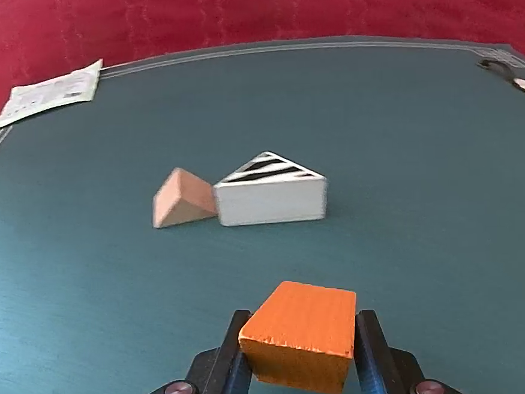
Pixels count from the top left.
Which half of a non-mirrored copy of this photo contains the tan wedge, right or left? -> left
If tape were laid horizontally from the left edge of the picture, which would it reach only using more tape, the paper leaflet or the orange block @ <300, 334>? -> the orange block
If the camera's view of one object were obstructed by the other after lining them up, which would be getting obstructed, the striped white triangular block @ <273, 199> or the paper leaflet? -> the paper leaflet
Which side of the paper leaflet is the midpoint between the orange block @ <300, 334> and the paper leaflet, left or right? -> right
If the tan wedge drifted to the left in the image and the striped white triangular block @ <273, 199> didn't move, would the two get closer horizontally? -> no
